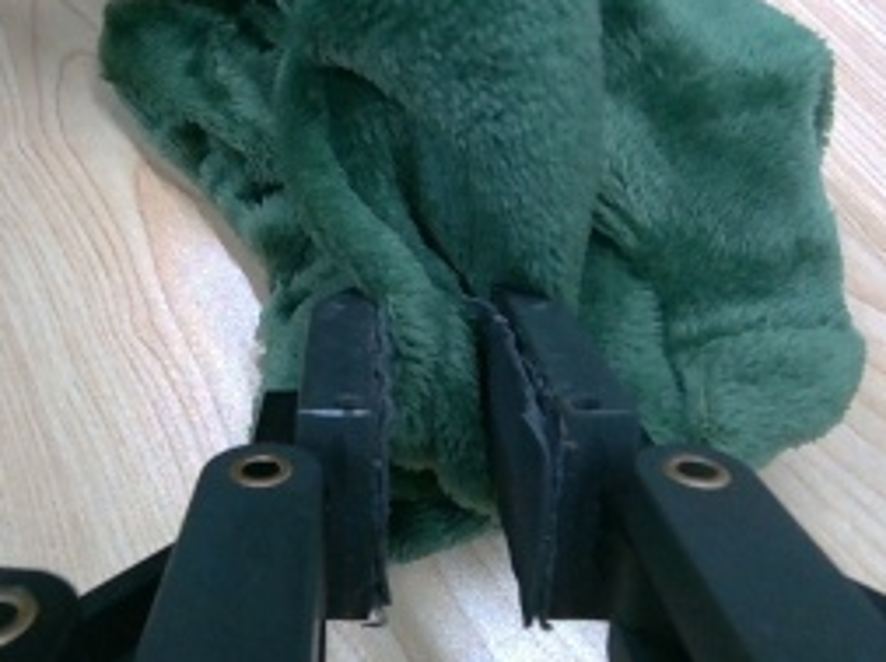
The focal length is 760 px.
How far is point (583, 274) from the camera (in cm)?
11.8
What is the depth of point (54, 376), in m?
0.156
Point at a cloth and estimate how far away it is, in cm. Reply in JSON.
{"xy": [502, 110], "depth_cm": 9.5}
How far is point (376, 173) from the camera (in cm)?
10.9
